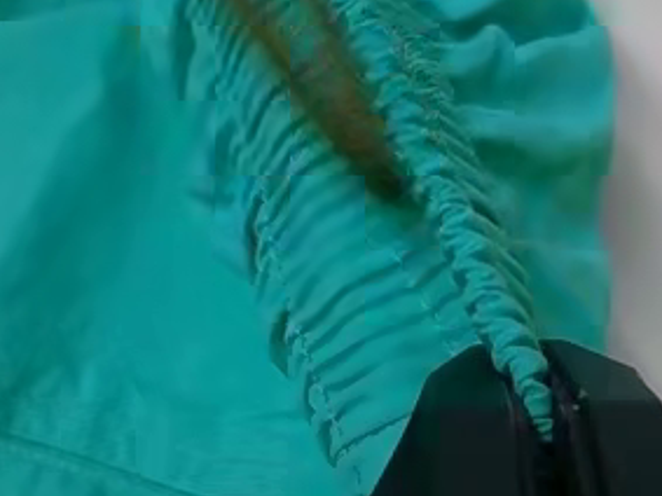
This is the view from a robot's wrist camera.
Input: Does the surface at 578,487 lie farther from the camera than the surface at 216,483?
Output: No
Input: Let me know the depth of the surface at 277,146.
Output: About 14.3 cm
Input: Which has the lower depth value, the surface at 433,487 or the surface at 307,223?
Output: The surface at 433,487
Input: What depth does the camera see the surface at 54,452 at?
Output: About 16.7 cm
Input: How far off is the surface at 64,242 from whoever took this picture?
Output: About 18.7 cm
